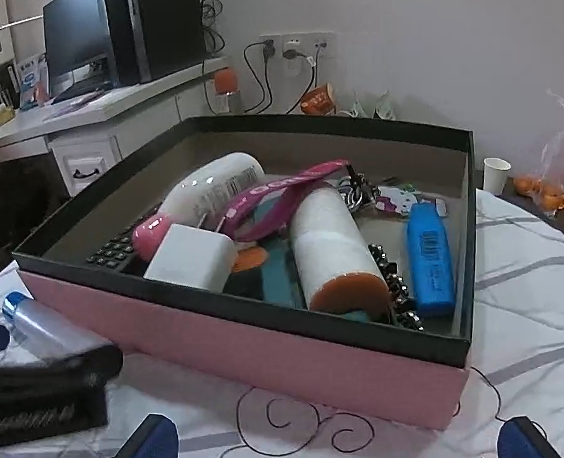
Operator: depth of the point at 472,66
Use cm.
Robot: Approx. 88.6 cm.
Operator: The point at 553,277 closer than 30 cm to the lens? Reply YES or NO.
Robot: YES.
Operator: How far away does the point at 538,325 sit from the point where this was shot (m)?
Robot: Approx. 0.177 m.
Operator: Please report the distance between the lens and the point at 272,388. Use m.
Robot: Approx. 0.169 m.
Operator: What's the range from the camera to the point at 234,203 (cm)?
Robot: Approx. 23.0 cm.
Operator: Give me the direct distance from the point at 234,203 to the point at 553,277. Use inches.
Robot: Approx. 8.3 in.
